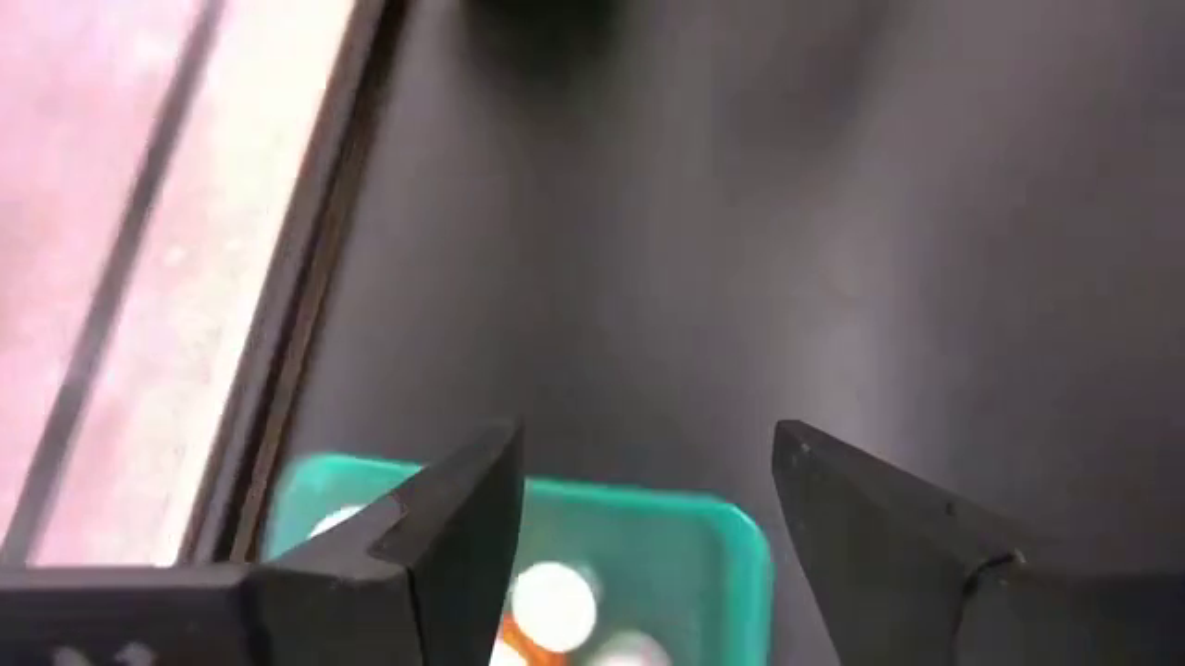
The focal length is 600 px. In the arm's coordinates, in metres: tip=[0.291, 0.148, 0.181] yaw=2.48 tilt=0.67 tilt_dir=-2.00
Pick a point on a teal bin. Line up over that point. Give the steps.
Teal bin: at (673, 548)
Going straight down, the gripper lands at: (691, 491)
Offset right in the image ≈ -0.010 m
Offset up in the image ≈ -0.024 m
Image right, in the arm's axes = (cos(yaw), sin(yaw)) = (cos(2.48), sin(2.48)) = (-0.789, 0.614)
Image up, in the arm's axes = (-sin(yaw), cos(yaw)) = (-0.614, -0.789)
Move = offset right * image right + offset up * image up = -0.010 * (-0.789, 0.614) + (-0.024) * (-0.614, -0.789) = (0.023, 0.013) m
Target = tip + move = (0.291, 0.148) + (0.023, 0.013) = (0.314, 0.161) m
Length of the move = sqrt(0.023^2 + 0.013^2) = 0.026 m
Lined up before the move (within 0.02 m)? 0.026 >= 0.02, so no
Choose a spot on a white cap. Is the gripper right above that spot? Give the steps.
White cap: at (552, 594)
Going straight down, the gripper lands at: (691, 491)
Offset right in the image ≈ -0.048 m
Offset up in the image ≈ -0.037 m
Image right, in the arm's axes = (cos(yaw), sin(yaw)) = (cos(2.48), sin(2.48)) = (-0.789, 0.614)
Image up, in the arm's axes = (-sin(yaw), cos(yaw)) = (-0.614, -0.789)
Move = offset right * image right + offset up * image up = -0.048 * (-0.789, 0.614) + (-0.037) * (-0.614, -0.789) = (0.061, 0.000) m
Target = tip + move = (0.291, 0.148) + (0.061, 0.000) = (0.352, 0.148) m
Length of the move = sqrt(0.061^2 + 0.000^2) = 0.061 m
Lined up (within 0.02 m)? 0.061 >= 0.02, so no
